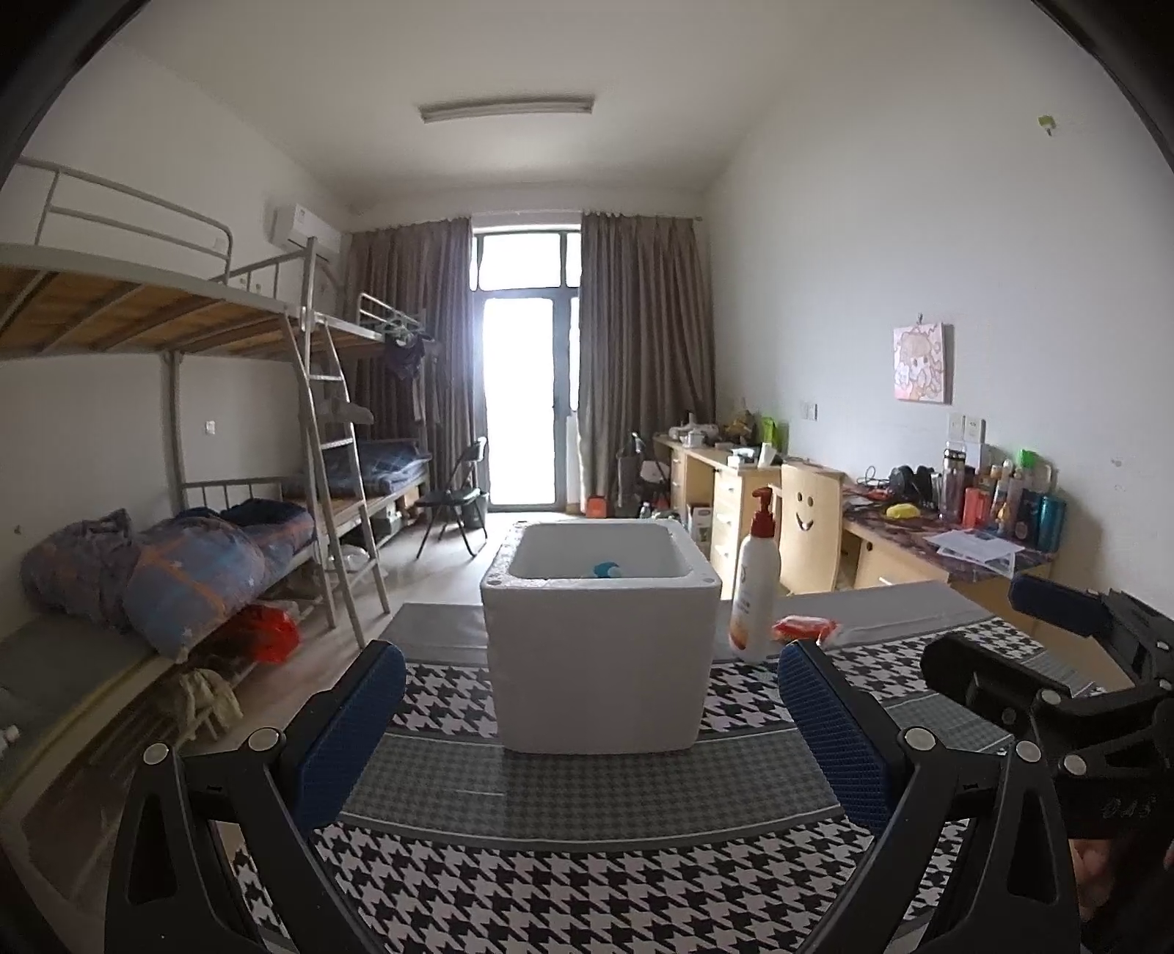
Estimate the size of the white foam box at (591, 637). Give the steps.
Actual size ≈ 16.4 cm
Endpoints: (488, 640), (712, 634)
Apparent size = √((712 − 488)² + (640 − 634)²) = 224 px
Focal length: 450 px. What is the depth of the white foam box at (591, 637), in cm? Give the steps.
Distance from the camera = focal length × actual size ÷ apparent size = 450 × 16.4 ÷ 224 = 32.9 cm
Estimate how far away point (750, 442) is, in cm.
294.8
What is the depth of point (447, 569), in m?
2.748
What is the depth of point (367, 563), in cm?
204.3
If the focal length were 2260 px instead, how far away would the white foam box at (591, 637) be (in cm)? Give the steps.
Distance from the camera = focal length × actual size ÷ apparent size = 2260 × 16.4 ÷ 224 = 165.5 cm
